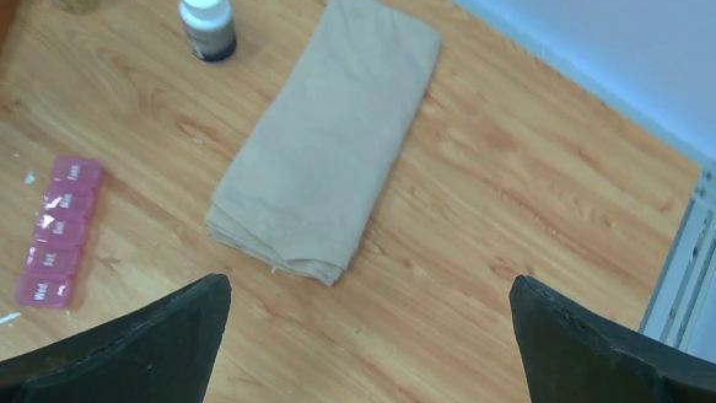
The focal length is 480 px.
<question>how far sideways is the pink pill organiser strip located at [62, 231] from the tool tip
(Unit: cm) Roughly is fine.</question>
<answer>29 cm left, approximately.</answer>
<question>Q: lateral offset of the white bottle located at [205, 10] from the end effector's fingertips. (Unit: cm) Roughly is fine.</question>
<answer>Something like 17 cm left.</answer>
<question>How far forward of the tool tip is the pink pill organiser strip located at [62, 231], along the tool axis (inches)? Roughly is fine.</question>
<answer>Roughly 8 in ahead of the tips.</answer>
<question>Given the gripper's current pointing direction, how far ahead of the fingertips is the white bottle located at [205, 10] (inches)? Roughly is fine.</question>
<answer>That'd be 15 in.</answer>
